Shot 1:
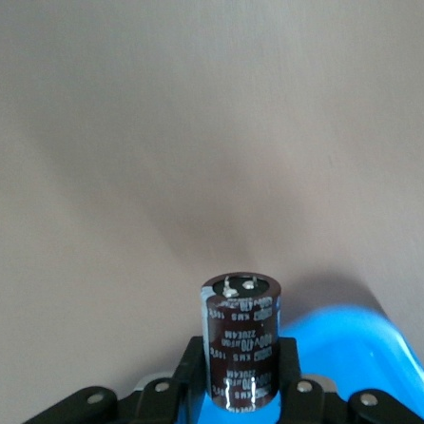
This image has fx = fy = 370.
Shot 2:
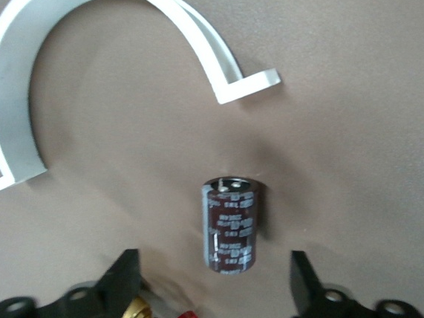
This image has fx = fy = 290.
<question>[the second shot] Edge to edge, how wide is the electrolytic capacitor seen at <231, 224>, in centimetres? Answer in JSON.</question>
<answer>{"estimate_cm": 2.9}</answer>
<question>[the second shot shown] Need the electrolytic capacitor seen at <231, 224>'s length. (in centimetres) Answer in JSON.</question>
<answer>{"estimate_cm": 5.3}</answer>
